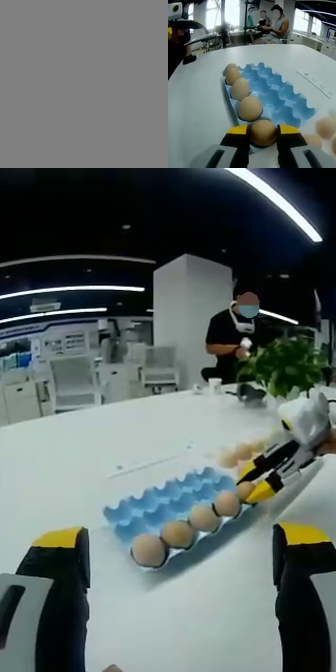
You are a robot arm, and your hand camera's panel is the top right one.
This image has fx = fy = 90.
The depth of the brown egg at x=263, y=132 is 0.10 m.
The distance from the camera to point x=267, y=84 is 0.21 m.
Judging by eye, point x=222, y=63 is 0.39 m from the camera.
In camera coordinates, point x=326, y=89 has a depth of 0.23 m.
Seen from the camera, point x=270, y=80 lies at a depth of 0.23 m.
